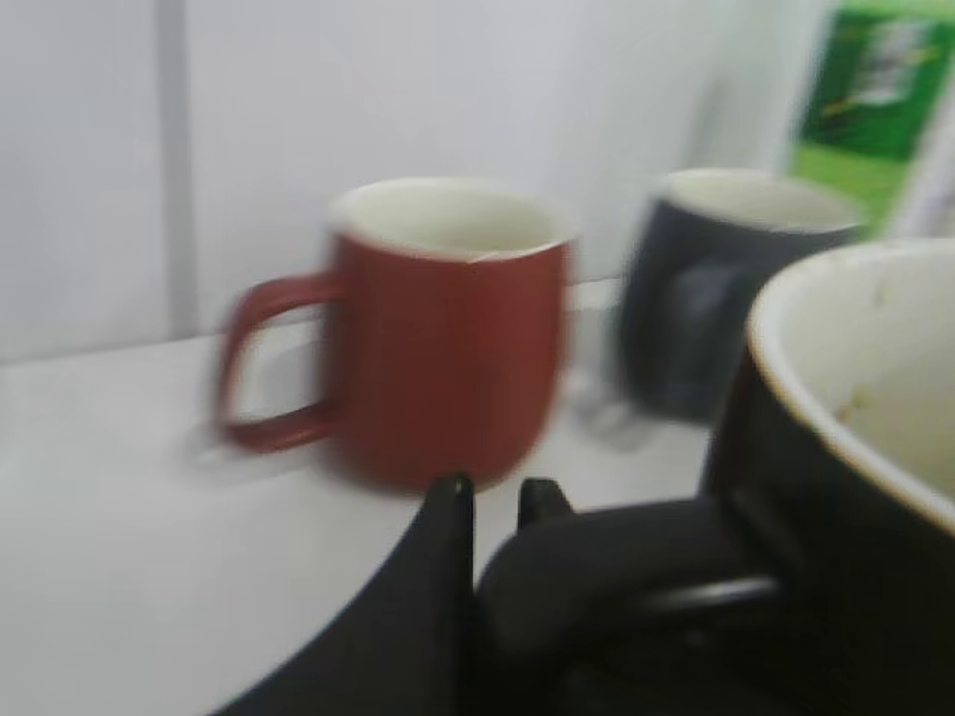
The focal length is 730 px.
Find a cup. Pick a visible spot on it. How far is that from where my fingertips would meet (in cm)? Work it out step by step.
Where the fingertips would meet: at (494, 549), depth ≈ 12.0 cm
Cup: at (442, 346), depth ≈ 21.5 cm
Ahead = object depth − fingertip depth = 21.5 − 12.0 = 9.5 cm
Right of the fingertips ≈ -1.3 cm
Down from the fingertips ≈ -3.1 cm
Straight-line distance = √(ahead² + right² + down²) = √(9.5² + (-1.3)² + (-3.1)²) = 10.1 cm
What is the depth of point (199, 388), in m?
0.287
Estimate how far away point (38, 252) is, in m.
0.280
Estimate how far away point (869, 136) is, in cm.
33.2
